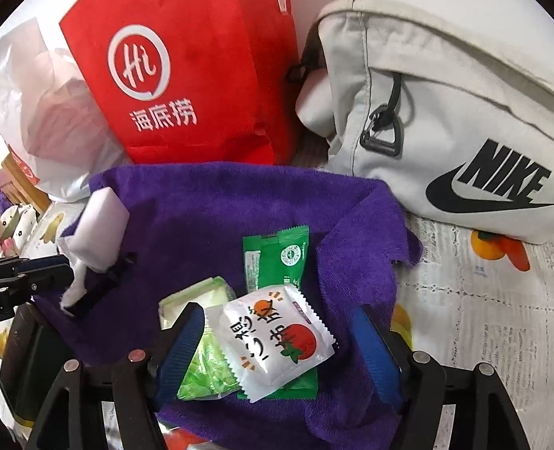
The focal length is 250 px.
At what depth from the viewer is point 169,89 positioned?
0.185 m

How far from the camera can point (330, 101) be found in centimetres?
18.8

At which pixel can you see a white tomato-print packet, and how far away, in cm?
[278, 346], 12.8 cm

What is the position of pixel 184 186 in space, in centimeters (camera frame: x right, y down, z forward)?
(-9.9, -4.2, 24.9)

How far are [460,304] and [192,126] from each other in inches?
11.19

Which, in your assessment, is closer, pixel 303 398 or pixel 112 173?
pixel 303 398

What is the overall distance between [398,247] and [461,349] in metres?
0.097

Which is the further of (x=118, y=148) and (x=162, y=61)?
(x=118, y=148)

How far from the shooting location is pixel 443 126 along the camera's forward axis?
133 mm

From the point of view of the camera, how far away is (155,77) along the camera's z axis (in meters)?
0.176

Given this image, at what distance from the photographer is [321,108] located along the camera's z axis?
0.196m

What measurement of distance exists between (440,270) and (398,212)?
65 millimetres

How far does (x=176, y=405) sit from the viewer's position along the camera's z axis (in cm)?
11.1

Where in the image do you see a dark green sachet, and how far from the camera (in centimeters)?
(278, 254), 18.5 centimeters

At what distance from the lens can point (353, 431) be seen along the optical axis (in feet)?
0.296

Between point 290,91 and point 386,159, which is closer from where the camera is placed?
point 386,159

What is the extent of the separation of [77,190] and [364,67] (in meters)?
0.391

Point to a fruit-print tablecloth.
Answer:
(493, 310)

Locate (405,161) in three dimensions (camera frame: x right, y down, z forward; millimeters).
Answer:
(97, -50, 163)

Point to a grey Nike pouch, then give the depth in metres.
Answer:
(453, 111), 0.123 metres

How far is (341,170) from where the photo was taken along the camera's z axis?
8.10 inches
